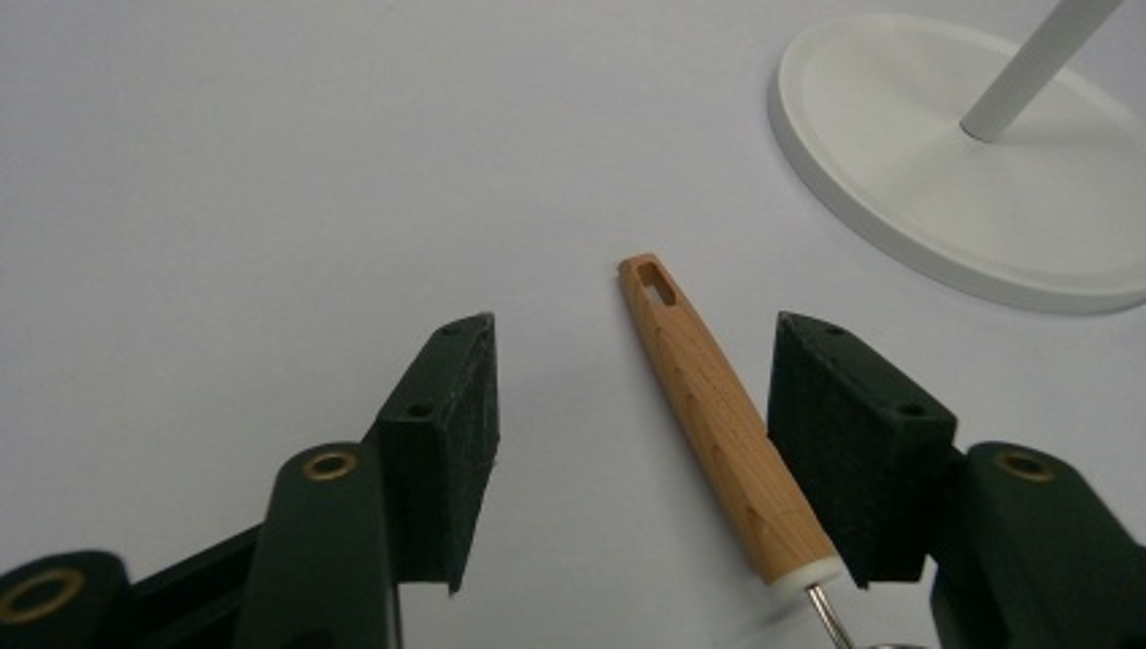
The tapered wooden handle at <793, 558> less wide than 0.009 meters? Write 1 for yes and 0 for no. 0
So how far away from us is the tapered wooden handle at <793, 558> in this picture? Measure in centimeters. 14.9 centimeters.
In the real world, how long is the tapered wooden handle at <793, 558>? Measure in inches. 4.5 inches.
